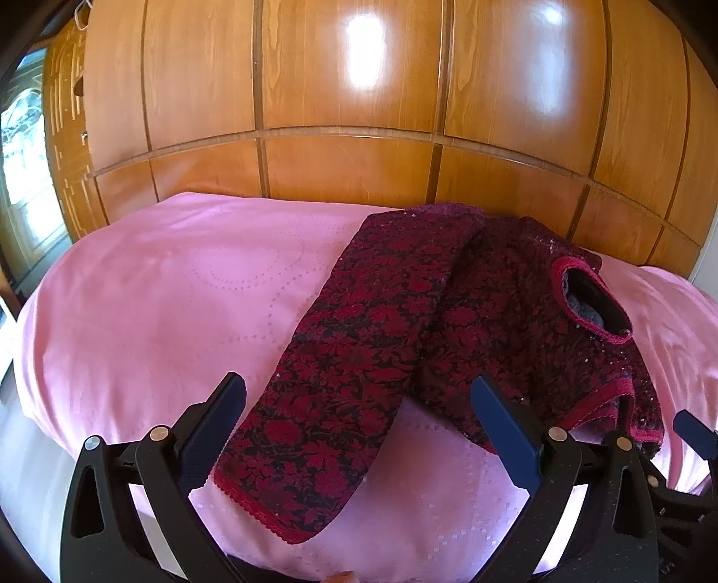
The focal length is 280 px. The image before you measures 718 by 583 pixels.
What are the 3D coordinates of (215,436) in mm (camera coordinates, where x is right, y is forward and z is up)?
(-49, 77, -47)

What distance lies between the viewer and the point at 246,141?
0.52 meters

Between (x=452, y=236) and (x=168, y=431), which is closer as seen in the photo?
(x=168, y=431)

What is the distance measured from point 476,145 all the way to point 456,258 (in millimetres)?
378

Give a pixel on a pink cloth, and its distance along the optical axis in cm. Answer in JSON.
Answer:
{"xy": [180, 291], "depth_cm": 28.9}

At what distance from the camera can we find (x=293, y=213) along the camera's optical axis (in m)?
0.47

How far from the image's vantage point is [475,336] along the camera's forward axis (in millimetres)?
200

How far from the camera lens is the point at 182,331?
0.793 ft

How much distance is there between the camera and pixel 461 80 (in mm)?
389

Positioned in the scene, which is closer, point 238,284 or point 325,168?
point 238,284

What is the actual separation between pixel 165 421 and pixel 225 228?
348 millimetres

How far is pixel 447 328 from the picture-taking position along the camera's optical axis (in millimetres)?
207

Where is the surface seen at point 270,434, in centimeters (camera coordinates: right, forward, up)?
(-5.5, 15.0, -8.3)

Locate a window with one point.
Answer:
(18, 148)

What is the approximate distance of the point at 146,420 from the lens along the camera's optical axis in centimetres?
16.3

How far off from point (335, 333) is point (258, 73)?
1.907 feet

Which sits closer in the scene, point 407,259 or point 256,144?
point 407,259

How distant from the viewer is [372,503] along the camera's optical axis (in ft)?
0.46

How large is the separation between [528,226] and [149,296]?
656mm
